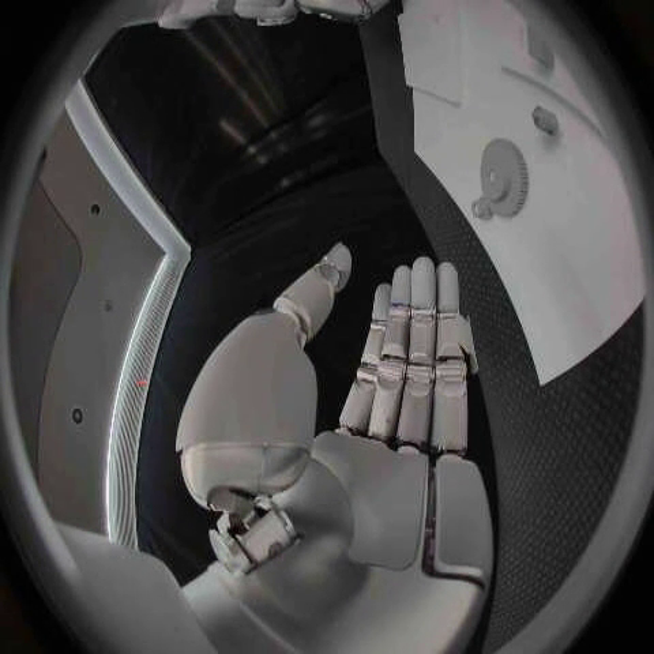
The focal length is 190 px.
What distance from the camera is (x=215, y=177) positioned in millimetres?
918

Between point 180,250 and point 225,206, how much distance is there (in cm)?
51.8

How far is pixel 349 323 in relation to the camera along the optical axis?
63.6 cm

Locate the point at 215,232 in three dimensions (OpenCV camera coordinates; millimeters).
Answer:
(-909, -601, 1230)

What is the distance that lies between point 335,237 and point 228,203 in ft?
2.863

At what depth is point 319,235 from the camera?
867mm

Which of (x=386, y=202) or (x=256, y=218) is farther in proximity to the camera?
(x=256, y=218)

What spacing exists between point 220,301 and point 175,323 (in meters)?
0.542

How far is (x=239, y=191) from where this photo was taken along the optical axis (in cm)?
103.0

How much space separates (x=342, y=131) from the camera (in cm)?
82.4

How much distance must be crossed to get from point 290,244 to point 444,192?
79.7cm

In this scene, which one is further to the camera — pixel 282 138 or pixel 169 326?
pixel 169 326

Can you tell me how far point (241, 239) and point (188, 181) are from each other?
1.738 feet

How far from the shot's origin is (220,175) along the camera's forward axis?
0.912 meters

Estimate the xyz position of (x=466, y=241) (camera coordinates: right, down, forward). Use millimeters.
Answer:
(198, -98, 211)

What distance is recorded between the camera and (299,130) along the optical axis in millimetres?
804

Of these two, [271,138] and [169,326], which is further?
[169,326]

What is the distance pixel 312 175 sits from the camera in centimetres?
102.0

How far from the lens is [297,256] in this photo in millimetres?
860

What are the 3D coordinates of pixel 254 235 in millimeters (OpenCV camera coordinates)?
(-480, -463, 1054)

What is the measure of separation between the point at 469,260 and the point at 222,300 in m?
1.097
